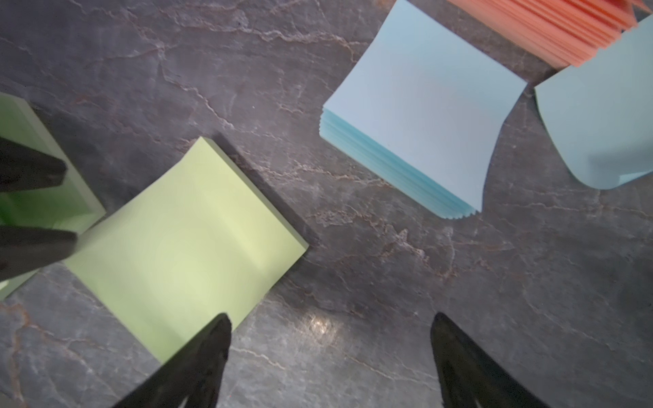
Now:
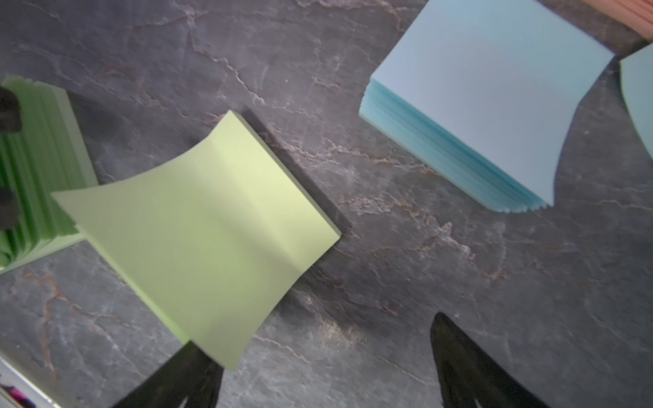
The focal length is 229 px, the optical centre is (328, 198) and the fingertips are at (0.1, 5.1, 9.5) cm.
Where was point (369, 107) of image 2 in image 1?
[325, 131]
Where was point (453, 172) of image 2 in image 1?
[403, 185]
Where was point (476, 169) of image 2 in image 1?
[420, 184]
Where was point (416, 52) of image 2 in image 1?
[364, 83]
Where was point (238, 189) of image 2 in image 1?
[210, 209]
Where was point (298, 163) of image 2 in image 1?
[267, 181]
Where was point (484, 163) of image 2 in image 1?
[424, 180]
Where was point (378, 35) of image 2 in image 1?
[334, 66]
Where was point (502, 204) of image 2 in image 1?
[445, 212]
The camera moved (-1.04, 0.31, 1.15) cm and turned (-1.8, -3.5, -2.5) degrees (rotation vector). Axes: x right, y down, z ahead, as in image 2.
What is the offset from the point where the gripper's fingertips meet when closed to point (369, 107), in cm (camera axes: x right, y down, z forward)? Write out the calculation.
In image 1: (325, 131)
Lens distortion: small
Corrected for the turn = (325, 131) rotated by (1.8, 3.5, 2.5) degrees = (342, 123)
Shift in x = 342 - 369 = -27 px
Pixels from centre = 342 - 328 = 14 px
Depth = (focal length * move right - pixels from centre * move ahead) / shift = (229 * (-1.04) - 14 * 1.15) / (-27) = (-238.16 - 16.1) / (-27) = -254.26 / (-27) = 9.4 cm
Right of the camera: about 1.7 cm
Down from the camera: about -3.5 cm
Offset = (right, down, depth) - fingertips = (1.7, -3.5, 9.4) - (0.1, 5.1, 9.5) = (1.6, -8.6, -0.1) cm
Between the fingers? no
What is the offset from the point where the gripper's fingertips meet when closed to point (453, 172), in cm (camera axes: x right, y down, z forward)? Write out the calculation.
In image 1: (403, 185)
Lens distortion: small
Corrected for the turn = (403, 185) rotated by (1.8, 3.5, 2.5) degrees = (420, 181)
Shift in x = 420 - 453 = -33 px
Pixels from centre = 420 - 328 = 92 px
Depth = (focal length * move right - pixels from centre * move ahead) / shift = (229 * (-1.04) - 92 * 1.15) / (-33) = (-238.16 - 105.8) / (-33) = -343.96 / (-33) = 10.4 cm
Right of the camera = (x - centre x) * depth / focal length = (453 - 328) * 10.4 / 229 = 5.7 cm
Down from the camera = (y - centre y) * depth / focal length = (172 - 198) * 10.4 / 229 = -1.2 cm
Offset = (right, down, depth) - fingertips = (5.7, -1.2, 10.4) - (0.1, 5.1, 9.5) = (5.6, -6.3, 0.9) cm
Between the fingers? no
